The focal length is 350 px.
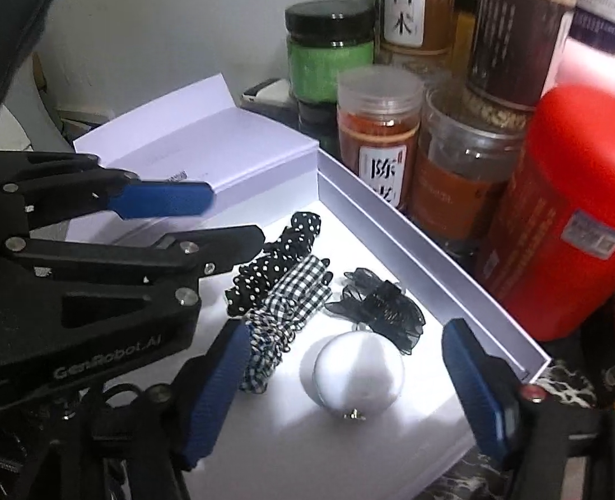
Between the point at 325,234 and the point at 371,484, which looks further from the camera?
the point at 325,234

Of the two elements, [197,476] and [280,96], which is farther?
[280,96]

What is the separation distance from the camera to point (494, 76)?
0.523ft

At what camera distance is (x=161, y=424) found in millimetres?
71

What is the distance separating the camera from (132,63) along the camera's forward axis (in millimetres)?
538

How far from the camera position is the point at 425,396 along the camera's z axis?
0.620 ft

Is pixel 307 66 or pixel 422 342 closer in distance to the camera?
pixel 422 342

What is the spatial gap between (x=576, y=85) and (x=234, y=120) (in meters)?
0.33

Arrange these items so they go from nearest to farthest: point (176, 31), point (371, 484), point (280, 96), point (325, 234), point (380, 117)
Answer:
point (371, 484), point (380, 117), point (325, 234), point (280, 96), point (176, 31)

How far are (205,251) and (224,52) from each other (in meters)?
0.42

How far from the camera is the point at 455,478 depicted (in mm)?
157

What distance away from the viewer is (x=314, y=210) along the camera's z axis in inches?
11.62

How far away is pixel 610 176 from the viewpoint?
10.1 cm

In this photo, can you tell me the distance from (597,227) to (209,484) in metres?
0.25

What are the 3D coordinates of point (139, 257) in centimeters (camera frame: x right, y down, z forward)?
(-5.3, 0.3, 10.0)

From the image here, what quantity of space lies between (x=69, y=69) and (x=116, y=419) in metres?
0.98

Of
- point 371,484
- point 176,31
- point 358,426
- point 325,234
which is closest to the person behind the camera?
point 371,484

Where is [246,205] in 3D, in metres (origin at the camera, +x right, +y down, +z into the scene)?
(-0.047, -0.034, 0.264)

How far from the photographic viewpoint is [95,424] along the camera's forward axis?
6.9cm

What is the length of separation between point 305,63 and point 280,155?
0.246 feet

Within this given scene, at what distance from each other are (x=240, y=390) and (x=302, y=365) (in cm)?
4.4

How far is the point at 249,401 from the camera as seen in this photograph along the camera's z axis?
0.20m

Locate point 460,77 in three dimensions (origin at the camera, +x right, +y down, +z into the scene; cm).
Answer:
(10.4, -11.9, 20.0)
